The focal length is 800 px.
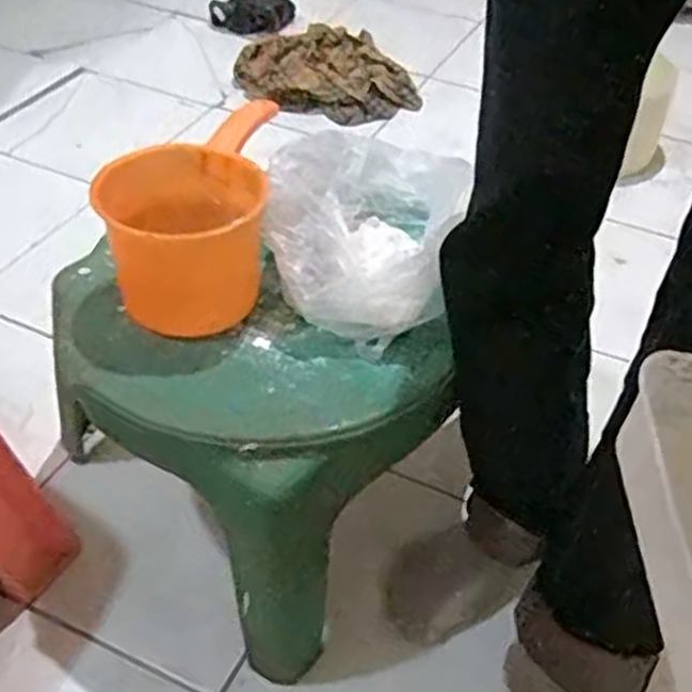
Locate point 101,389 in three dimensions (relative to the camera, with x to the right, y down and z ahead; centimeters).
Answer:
(-18.8, 3.4, 63.7)

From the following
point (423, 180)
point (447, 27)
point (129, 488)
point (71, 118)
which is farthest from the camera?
point (447, 27)

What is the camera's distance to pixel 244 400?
0.640 metres

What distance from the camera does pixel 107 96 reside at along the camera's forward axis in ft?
4.789

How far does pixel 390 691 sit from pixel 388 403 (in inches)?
10.96

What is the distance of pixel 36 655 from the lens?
755 millimetres

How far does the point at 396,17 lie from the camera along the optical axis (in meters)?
2.040

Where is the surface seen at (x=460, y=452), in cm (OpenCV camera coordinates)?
(11.8, 11.0, 82.2)

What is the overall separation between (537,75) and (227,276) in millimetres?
296

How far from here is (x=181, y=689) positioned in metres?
0.737

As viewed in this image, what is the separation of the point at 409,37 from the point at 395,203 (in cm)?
141.6

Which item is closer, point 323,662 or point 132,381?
point 132,381

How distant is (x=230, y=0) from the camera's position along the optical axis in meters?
1.695

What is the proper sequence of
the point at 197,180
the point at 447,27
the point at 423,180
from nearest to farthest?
the point at 197,180, the point at 423,180, the point at 447,27

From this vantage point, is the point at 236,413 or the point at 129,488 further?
the point at 129,488

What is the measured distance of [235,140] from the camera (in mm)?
731

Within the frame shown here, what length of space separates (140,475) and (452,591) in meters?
0.358

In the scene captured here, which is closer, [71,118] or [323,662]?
[323,662]

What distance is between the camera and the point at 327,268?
2.209 feet

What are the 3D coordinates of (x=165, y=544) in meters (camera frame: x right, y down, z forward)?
(-0.181, 0.200, 0.830)

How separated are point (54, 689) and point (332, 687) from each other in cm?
24.5

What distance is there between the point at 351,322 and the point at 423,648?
0.319m

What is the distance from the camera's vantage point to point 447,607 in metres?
0.761
